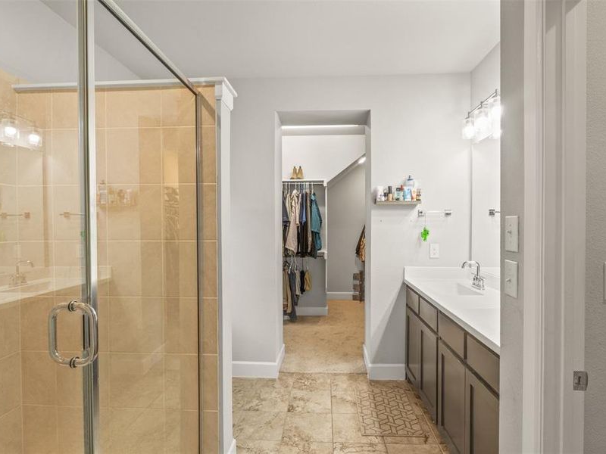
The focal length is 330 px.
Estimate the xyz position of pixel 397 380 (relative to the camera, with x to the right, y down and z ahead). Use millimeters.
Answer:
(817, 1325, 2869)

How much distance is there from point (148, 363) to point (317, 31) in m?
2.22

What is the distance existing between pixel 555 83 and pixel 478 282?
190cm

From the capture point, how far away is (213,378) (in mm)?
1667

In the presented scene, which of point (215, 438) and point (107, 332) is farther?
point (215, 438)

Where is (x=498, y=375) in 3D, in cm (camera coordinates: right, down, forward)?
(77, 58, 130)

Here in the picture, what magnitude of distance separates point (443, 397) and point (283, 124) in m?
2.67

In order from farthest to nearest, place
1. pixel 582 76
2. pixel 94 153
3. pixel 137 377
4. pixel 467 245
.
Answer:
pixel 467 245 > pixel 137 377 > pixel 94 153 > pixel 582 76

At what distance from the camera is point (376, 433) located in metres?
2.10

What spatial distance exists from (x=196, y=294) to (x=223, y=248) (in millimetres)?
258

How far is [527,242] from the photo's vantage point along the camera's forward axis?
3.04ft

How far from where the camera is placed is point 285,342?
3775 mm

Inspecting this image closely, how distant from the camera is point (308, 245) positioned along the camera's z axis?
464 cm

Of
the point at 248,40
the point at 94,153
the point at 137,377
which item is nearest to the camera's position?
the point at 94,153

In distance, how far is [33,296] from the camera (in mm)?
1022

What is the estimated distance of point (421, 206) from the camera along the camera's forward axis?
2904mm

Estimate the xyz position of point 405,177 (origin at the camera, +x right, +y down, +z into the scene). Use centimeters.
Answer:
(90, -43, 289)

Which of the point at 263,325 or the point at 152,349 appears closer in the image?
the point at 152,349

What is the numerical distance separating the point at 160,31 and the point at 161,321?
199cm

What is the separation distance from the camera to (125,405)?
124 centimetres

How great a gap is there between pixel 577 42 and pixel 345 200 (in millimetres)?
4879

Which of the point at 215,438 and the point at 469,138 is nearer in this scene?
the point at 215,438

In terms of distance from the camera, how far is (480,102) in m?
2.60
